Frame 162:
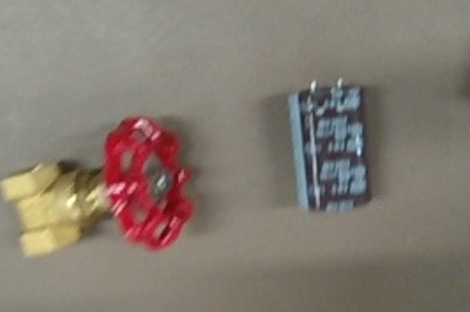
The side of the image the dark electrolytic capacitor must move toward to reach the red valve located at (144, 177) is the left.
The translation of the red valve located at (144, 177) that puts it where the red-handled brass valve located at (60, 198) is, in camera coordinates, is 3.6 cm left, 0.8 cm down and 2.0 cm forward.
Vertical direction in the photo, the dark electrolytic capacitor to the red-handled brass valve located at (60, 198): down.
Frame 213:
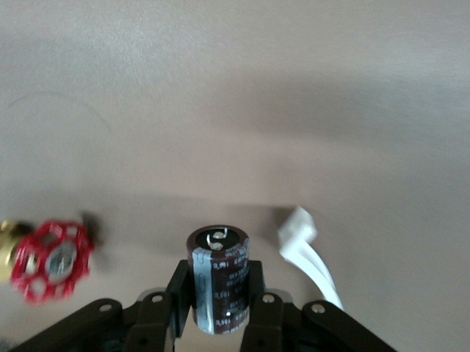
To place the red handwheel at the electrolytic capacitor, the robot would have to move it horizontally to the right in the image.
